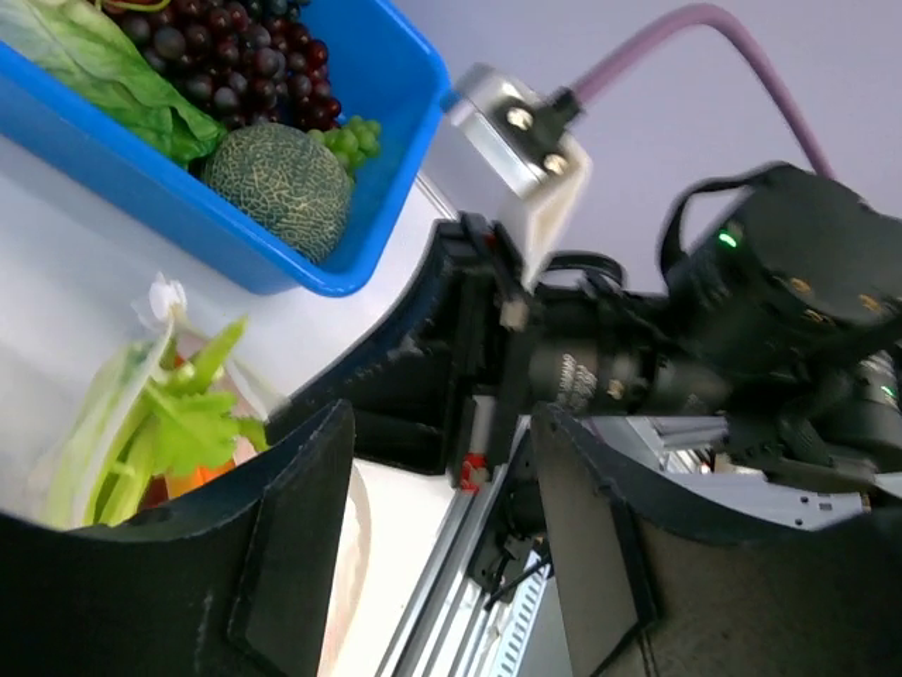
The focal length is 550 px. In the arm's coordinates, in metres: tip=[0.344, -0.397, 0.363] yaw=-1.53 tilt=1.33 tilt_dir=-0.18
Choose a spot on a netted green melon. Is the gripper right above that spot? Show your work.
Netted green melon: pixel (271, 169)
Where the gripper would land: (130, 502)
Offset right in the image ≈ 0.017 m
Offset up in the image ≈ 0.222 m
Image right, in the arm's axes = (cos(yaw), sin(yaw)) = (cos(-1.53), sin(-1.53)) = (0.041, -0.999)
Image up, in the arm's axes = (-sin(yaw), cos(yaw)) = (0.999, 0.041)
Move = offset right × image right + offset up × image up = 0.017 × (0.041, -0.999) + 0.222 × (0.999, 0.041) = (0.222, -0.008) m
Target = tip + move = (0.344, -0.397) + (0.222, -0.008) = (0.566, -0.405) m
Distance to move = √(0.222² + (-0.008)²) = 0.222 m
Lined up (within 0.02 m)? 0.222 ≥ 0.02, so no
